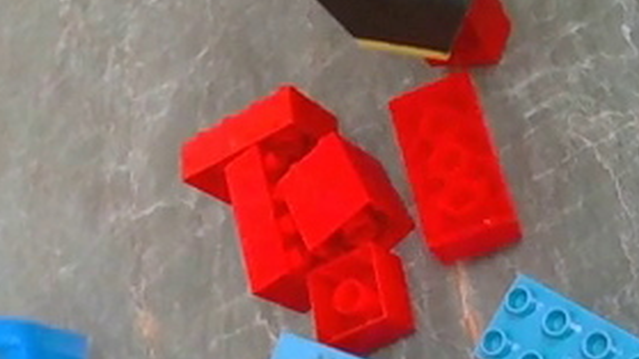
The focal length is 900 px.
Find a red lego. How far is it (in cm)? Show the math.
Position in the image: (463, 202)
Edge pixels: (425, 87), (479, 255)
Apparent size = √((479 - 425)² + (255 - 87)²) = 176 px
True size ≈ 6.6 cm
Depth = focal length · true size / apparent size = 900 · 6.6 / 176 = 33.8 cm
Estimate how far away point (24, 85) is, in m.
0.552
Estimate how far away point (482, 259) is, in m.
0.332
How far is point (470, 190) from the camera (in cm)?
31.7
